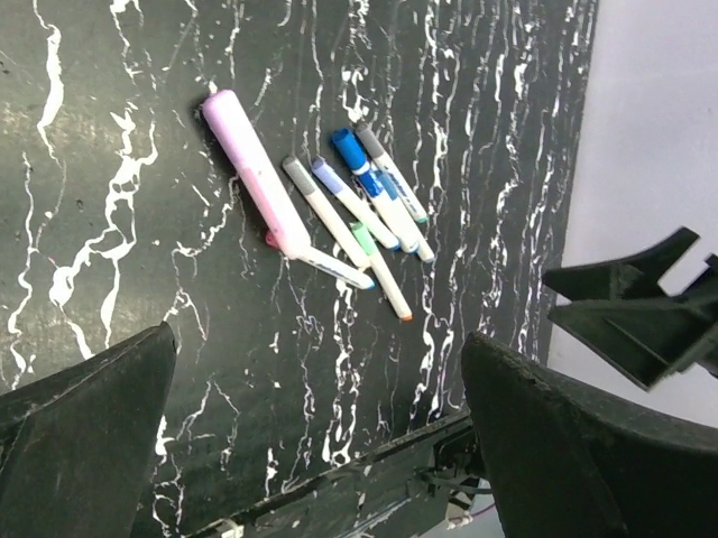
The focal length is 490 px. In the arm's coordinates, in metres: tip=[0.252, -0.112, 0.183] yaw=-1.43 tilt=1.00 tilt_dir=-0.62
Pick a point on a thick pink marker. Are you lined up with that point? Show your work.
Thick pink marker: pixel (226, 114)
Going straight down, the gripper lands at: (92, 261)
Error right in the image ~ 0.078 m
Error up in the image ~ 0.081 m
Image right, in the arm's axes = (cos(yaw), sin(yaw)) = (cos(-1.43), sin(-1.43)) = (0.140, -0.990)
Image up, in the arm's axes = (-sin(yaw), cos(yaw)) = (0.990, 0.140)
Move = error right * image right + error up * image up = 0.078 * (0.140, -0.990) + 0.081 * (0.990, 0.140) = (0.091, -0.066) m
Goal = tip + move = (0.252, -0.112) + (0.091, -0.066) = (0.343, -0.178) m
Distance to move = sqrt(0.091**2 + (-0.066)**2) = 0.112 m
Lined up (within 0.02 m)? 0.112 >= 0.02, so no
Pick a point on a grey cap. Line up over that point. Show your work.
Grey cap: pixel (364, 133)
Going straight down, the gripper lands at: (92, 261)
Error right in the image ~ 0.218 m
Error up in the image ~ 0.077 m
Image right, in the arm's axes = (cos(yaw), sin(yaw)) = (cos(-1.43), sin(-1.43)) = (0.140, -0.990)
Image up, in the arm's axes = (-sin(yaw), cos(yaw)) = (0.990, 0.140)
Move = error right * image right + error up * image up = 0.218 * (0.140, -0.990) + 0.077 * (0.990, 0.140) = (0.107, -0.205) m
Goal = tip + move = (0.252, -0.112) + (0.107, -0.205) = (0.359, -0.317) m
Distance to move = sqrt(0.107**2 + (-0.205)**2) = 0.231 m
Lined up before moving (within 0.02 m)? 0.231 >= 0.02, so no
